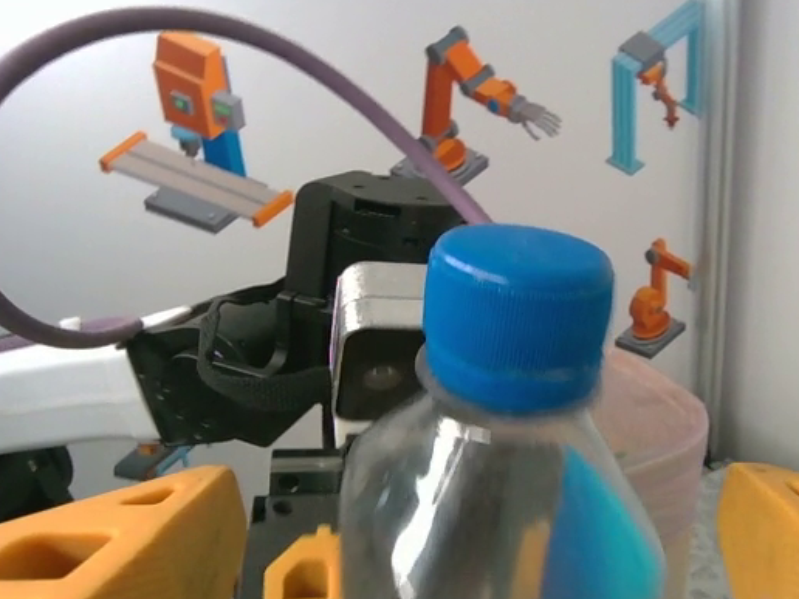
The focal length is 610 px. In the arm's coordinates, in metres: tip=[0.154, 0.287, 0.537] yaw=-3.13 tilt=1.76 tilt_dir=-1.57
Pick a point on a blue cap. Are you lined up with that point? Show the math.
Blue cap: pixel (517, 297)
Spot straight below the gripper: (480, 496)
Error right in the picture ≈ 0.007 m
Error up in the picture ≈ -0.003 m
Picture right, in the arm's axes = (cos(yaw), sin(yaw)) = (cos(-3.13), sin(-3.13)) = (-1.000, -0.012)
Picture up, in the arm's axes = (-sin(yaw), cos(yaw)) = (0.012, -1.000)
Move = error right × picture right + error up × picture up = 0.007 × (-1.000, -0.012) + (-0.003) × (0.012, -1.000) = (-0.007, 0.003) m
Goal = tip + move = (0.154, 0.287) + (-0.007, 0.003) = (0.147, 0.290) m
Distance to move = √((-0.007)² + 0.003²) = 0.008 m
Lined up (within 0.02 m)? 0.008 < 0.02, so yes
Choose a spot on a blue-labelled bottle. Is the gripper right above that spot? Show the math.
Blue-labelled bottle: pixel (497, 530)
Spot straight below the gripper: (480, 496)
Error right in the picture ≈ 0.003 m
Error up in the picture ≈ -0.008 m
Picture right, in the arm's axes = (cos(yaw), sin(yaw)) = (cos(-3.13), sin(-3.13)) = (-1.000, -0.012)
Picture up, in the arm's axes = (-sin(yaw), cos(yaw)) = (0.012, -1.000)
Move = error right × picture right + error up × picture up = 0.003 × (-1.000, -0.012) + (-0.008) × (0.012, -1.000) = (-0.003, 0.008) m
Goal = tip + move = (0.154, 0.287) + (-0.003, 0.008) = (0.151, 0.295) m
Distance to move = √((-0.003)² + 0.008²) = 0.009 m
Lined up (within 0.02 m)? 0.009 < 0.02, so yes
